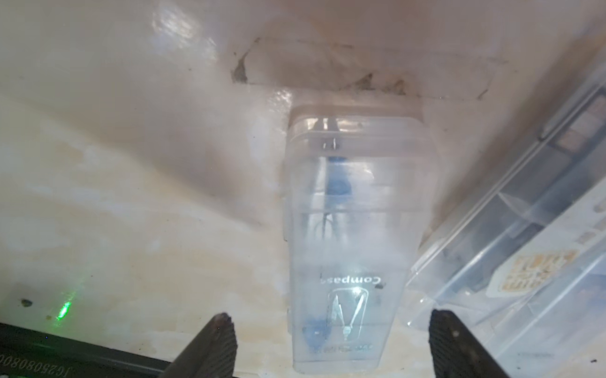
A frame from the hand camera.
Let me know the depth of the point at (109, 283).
0.14 m

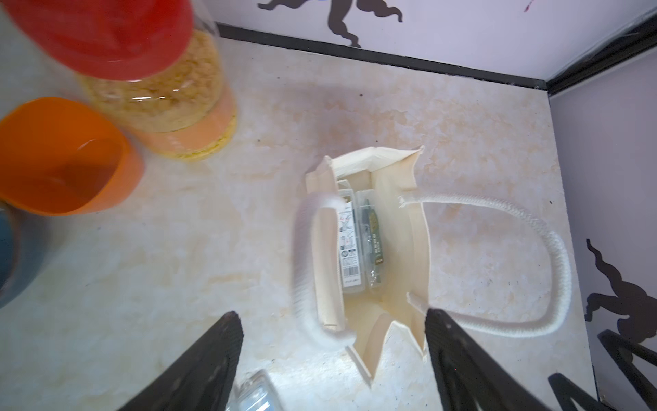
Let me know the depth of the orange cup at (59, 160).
0.29 m

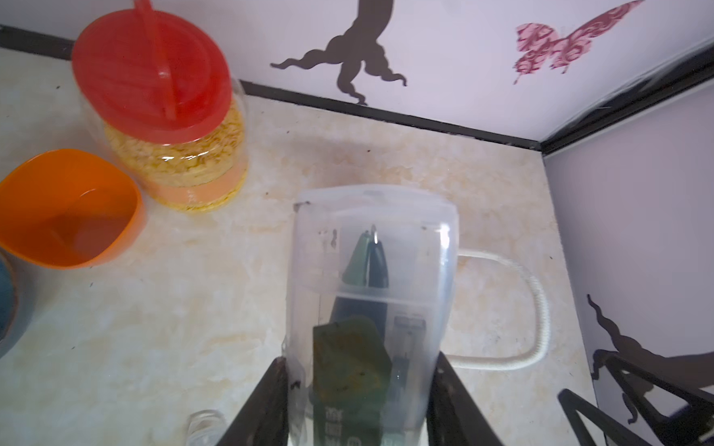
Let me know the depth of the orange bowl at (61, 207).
0.31 m

